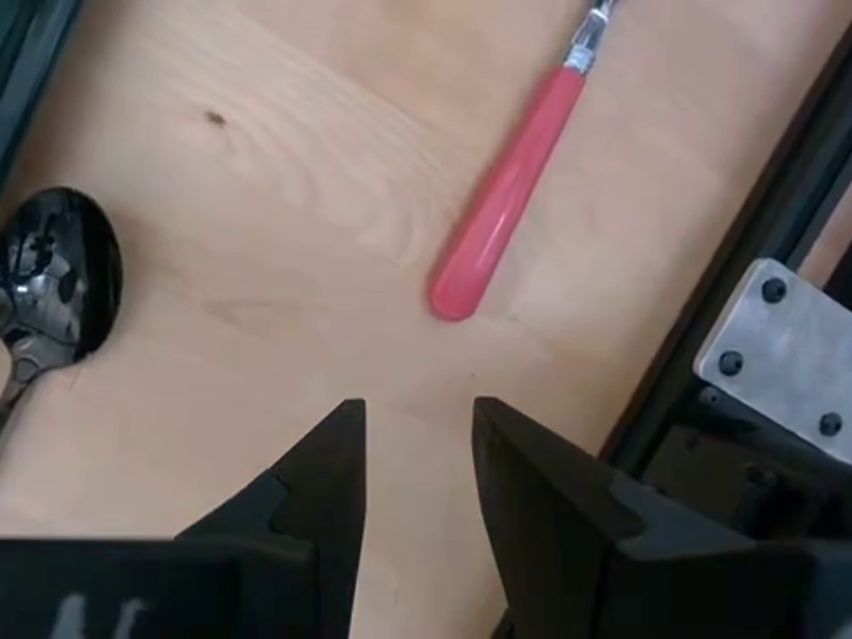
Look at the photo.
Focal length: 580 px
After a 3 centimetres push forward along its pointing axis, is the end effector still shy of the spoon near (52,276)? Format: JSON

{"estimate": true}

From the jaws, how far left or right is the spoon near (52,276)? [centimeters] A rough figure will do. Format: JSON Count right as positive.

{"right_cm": -10}

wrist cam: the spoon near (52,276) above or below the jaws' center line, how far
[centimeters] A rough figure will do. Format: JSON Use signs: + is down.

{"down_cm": -1}

